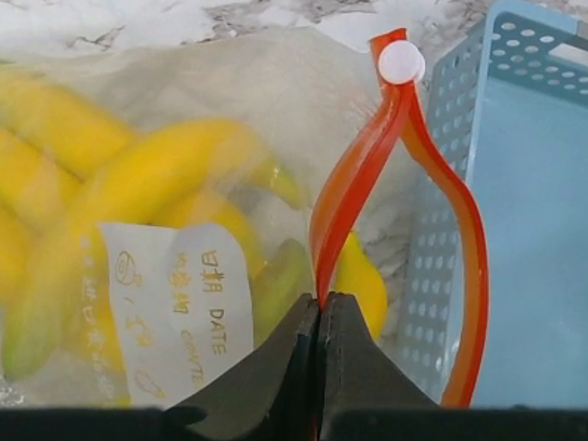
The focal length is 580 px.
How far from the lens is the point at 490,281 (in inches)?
16.26

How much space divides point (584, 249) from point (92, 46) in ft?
1.237

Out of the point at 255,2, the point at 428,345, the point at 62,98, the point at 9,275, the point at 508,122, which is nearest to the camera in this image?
the point at 9,275

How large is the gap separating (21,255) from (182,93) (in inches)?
5.56

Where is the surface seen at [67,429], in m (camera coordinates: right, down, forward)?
(-0.013, 0.012, 0.034)

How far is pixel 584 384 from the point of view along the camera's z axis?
429 mm

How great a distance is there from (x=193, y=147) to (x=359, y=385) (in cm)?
22.3

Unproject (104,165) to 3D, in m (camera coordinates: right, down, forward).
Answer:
(-0.087, -0.026, 0.280)

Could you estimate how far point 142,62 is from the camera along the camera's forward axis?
0.361 m

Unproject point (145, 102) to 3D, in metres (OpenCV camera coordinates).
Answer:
(-0.087, -0.069, 0.354)

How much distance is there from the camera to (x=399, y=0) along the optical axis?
410 mm

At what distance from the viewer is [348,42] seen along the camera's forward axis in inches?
15.68

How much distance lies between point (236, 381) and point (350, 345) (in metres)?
0.023

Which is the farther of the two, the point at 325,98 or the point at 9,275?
the point at 325,98

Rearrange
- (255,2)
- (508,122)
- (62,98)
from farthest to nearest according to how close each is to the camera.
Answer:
(508,122)
(255,2)
(62,98)

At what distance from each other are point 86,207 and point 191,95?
124 mm

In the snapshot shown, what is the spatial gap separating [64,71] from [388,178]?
0.209m

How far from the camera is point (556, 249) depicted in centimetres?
42.9

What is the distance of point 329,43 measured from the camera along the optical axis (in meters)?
0.394

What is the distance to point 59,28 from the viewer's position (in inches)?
13.90

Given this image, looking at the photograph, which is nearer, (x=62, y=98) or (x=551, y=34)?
(x=62, y=98)

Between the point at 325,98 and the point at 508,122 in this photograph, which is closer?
the point at 325,98

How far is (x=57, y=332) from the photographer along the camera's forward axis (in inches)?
10.76
